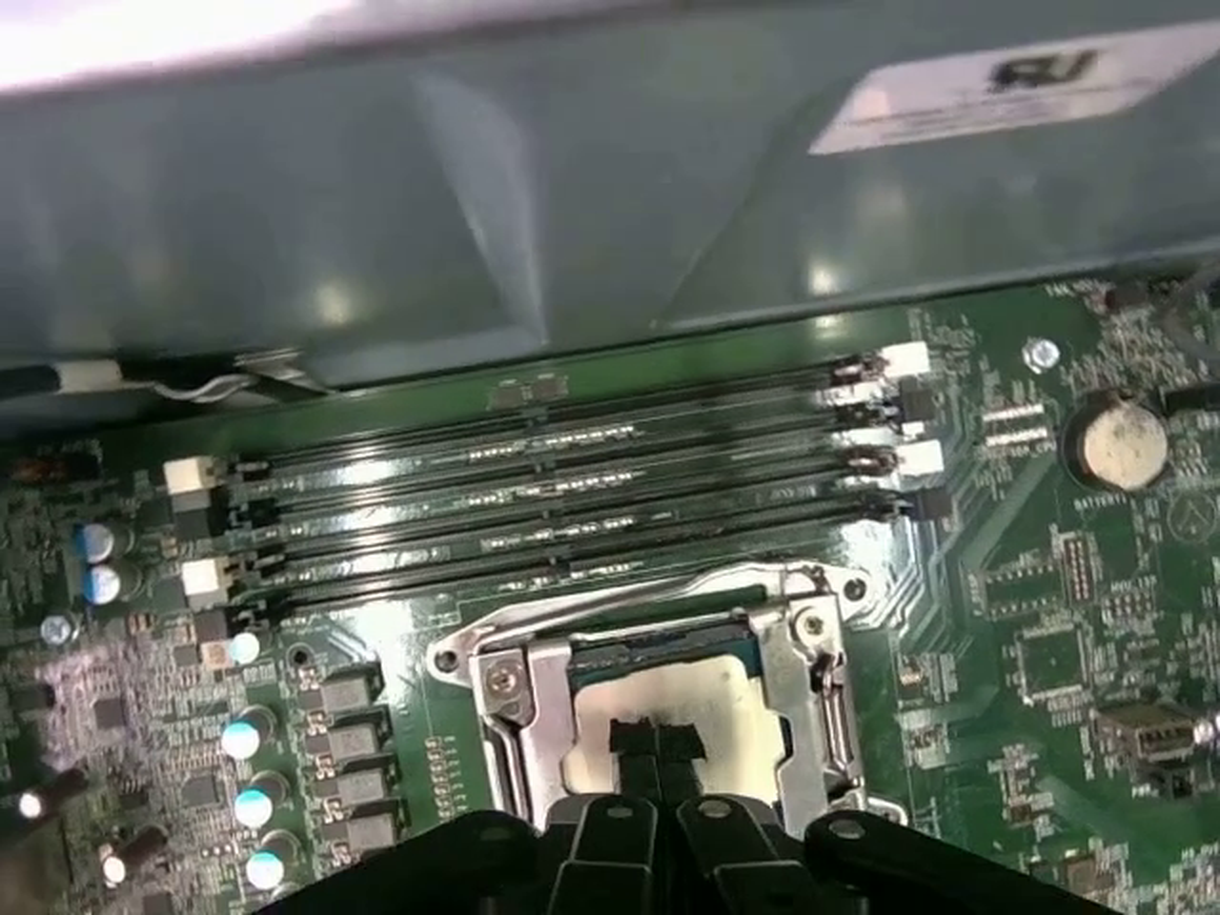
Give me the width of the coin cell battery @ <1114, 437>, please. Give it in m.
It measures about 0.023m.

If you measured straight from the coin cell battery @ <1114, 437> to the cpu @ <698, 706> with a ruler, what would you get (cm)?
That's roughly 11.4cm.

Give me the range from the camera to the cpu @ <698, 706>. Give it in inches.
Roughly 6.6in from the viewpoint.

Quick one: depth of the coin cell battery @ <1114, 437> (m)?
That's 0.172m.

